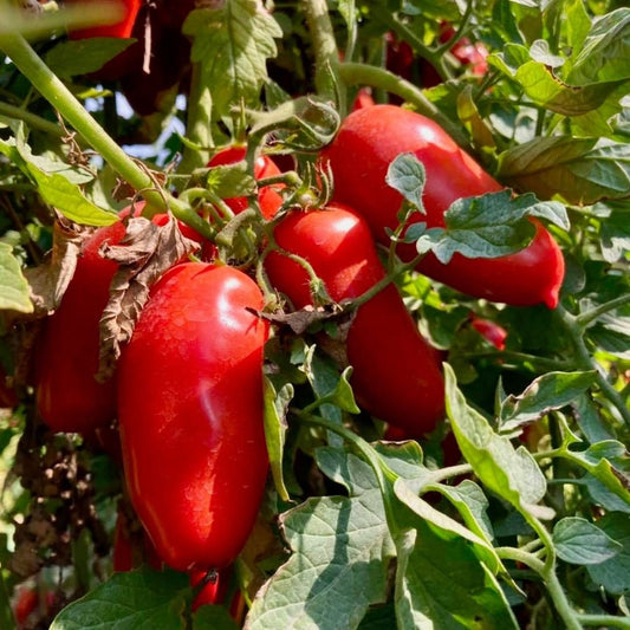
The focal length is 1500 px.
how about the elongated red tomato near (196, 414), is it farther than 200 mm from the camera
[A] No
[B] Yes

[B]

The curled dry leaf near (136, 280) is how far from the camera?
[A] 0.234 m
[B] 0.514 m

[B]

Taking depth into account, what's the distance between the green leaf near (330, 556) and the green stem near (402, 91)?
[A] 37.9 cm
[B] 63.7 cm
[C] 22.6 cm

[C]

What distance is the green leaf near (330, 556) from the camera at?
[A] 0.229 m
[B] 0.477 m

[B]

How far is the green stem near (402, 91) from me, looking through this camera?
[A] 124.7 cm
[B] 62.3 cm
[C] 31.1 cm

[B]

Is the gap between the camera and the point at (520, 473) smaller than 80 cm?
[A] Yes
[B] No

[A]

